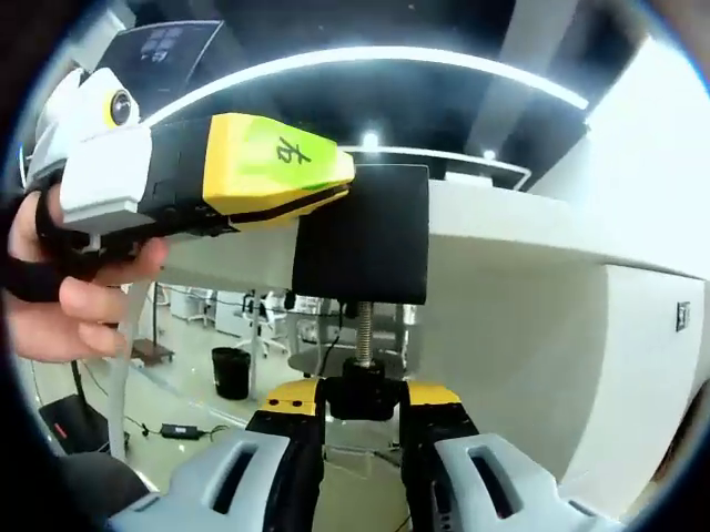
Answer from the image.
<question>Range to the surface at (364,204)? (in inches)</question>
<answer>About 3.3 in</answer>
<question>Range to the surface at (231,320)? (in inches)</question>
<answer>About 92.9 in</answer>
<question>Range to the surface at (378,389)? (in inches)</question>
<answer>About 3.6 in</answer>
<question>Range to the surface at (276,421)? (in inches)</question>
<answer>About 2.5 in</answer>
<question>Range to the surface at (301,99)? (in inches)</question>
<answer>About 86.7 in</answer>
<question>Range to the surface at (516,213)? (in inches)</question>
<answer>About 3.2 in</answer>
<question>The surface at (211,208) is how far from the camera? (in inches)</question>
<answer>About 2.1 in</answer>
